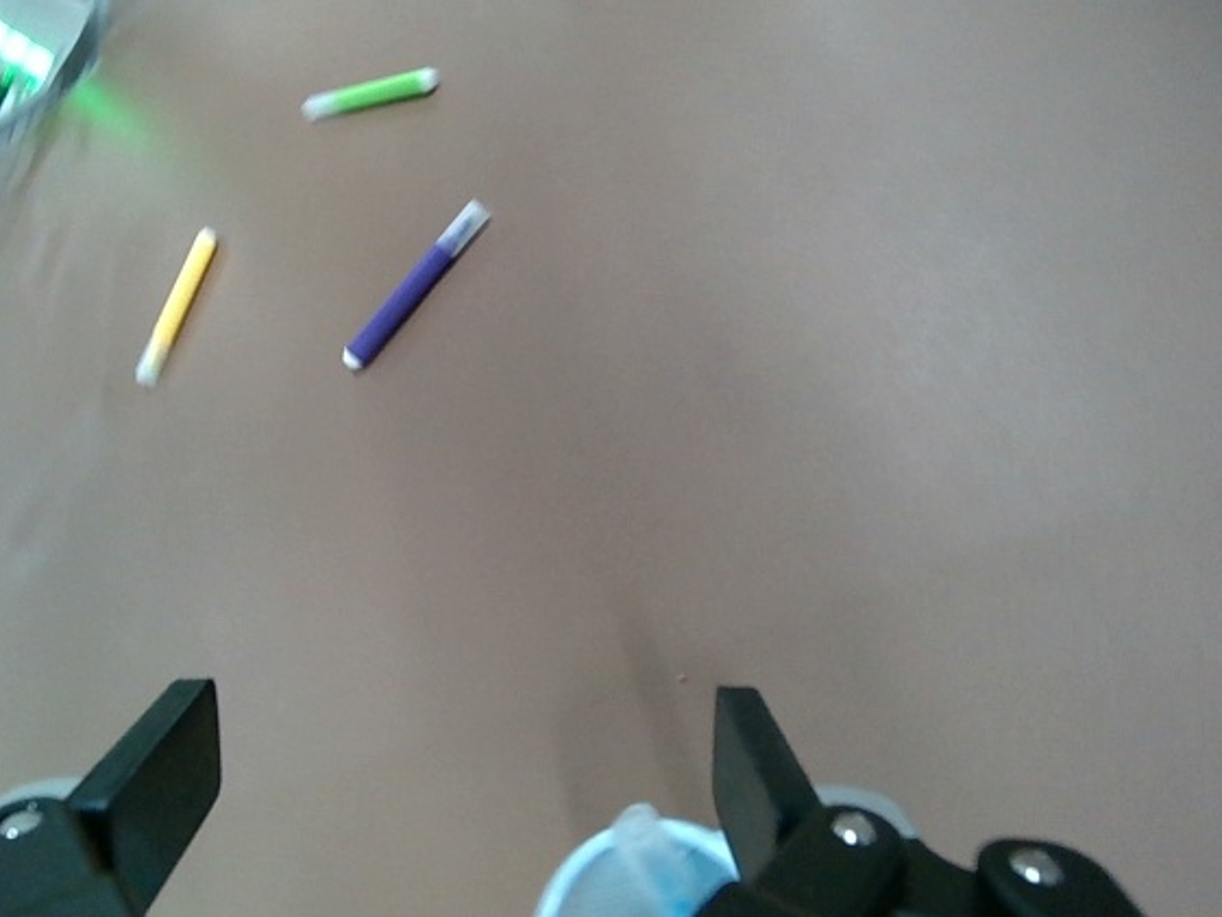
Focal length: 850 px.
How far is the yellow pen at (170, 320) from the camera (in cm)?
69.5
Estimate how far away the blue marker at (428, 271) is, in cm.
54.5
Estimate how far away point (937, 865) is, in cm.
10.5
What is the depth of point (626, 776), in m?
0.365
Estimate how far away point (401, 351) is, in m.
0.536
